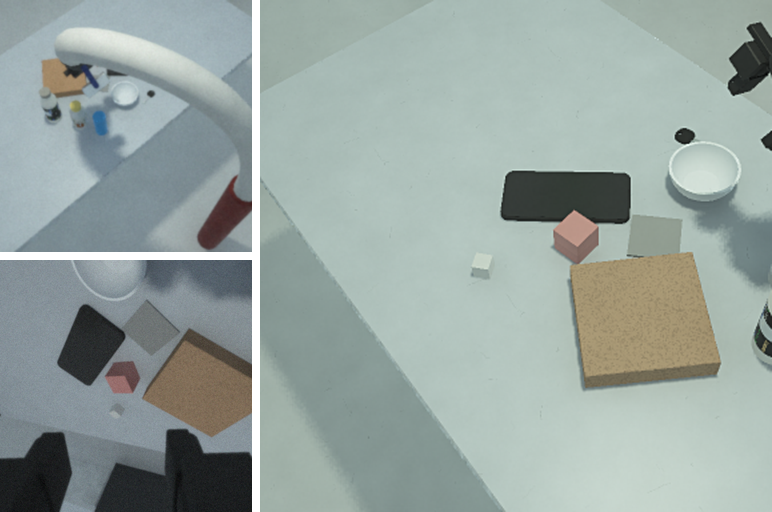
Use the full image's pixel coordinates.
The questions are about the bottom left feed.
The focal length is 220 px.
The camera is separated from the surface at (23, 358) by 45 cm.
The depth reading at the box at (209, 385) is 28 cm.
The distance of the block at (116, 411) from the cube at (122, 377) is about 12 cm.
